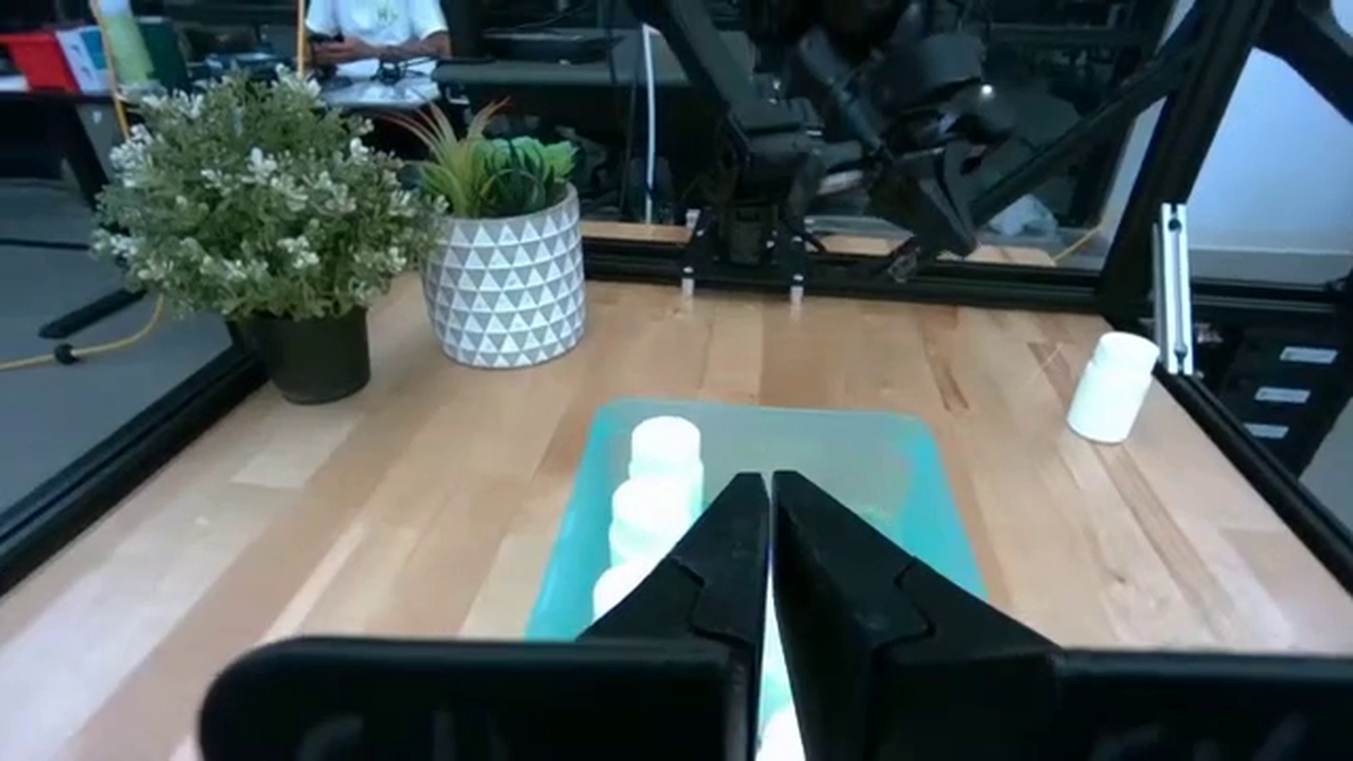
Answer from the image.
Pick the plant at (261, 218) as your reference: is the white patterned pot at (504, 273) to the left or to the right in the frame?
right
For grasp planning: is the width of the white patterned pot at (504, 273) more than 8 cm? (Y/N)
Y
